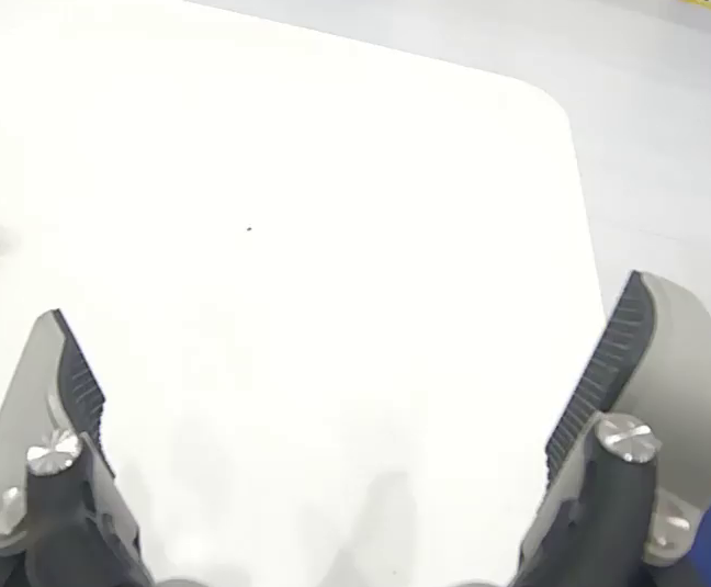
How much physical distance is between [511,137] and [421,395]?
0.835 ft

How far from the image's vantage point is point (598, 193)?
162.4 cm

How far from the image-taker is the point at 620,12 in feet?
7.899

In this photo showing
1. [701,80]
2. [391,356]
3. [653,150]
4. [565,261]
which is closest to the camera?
[391,356]

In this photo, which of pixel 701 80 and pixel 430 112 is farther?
pixel 701 80

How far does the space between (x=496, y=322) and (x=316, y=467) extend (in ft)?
0.466

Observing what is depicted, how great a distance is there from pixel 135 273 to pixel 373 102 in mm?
245

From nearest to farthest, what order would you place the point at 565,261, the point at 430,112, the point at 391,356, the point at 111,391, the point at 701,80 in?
the point at 111,391, the point at 391,356, the point at 565,261, the point at 430,112, the point at 701,80

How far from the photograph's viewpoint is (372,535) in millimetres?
236

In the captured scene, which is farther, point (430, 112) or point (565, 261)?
point (430, 112)

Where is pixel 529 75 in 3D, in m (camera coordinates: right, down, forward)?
(0.664, -0.811, 1.936)

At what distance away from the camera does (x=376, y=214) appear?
1.162 feet

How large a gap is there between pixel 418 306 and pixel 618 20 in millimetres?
2649

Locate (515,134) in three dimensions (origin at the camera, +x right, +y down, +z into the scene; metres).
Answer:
(0.138, -0.133, 0.438)

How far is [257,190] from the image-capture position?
346 mm

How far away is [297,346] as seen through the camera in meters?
0.285

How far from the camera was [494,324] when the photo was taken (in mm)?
320

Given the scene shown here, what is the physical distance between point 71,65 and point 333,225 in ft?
0.819

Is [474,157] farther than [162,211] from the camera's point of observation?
Yes

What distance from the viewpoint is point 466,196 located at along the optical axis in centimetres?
38.1

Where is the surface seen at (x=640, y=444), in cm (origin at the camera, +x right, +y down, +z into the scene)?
(4.5, 2.3, 8.4)

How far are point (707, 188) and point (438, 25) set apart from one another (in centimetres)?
111.5

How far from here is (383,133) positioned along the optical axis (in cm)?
40.6
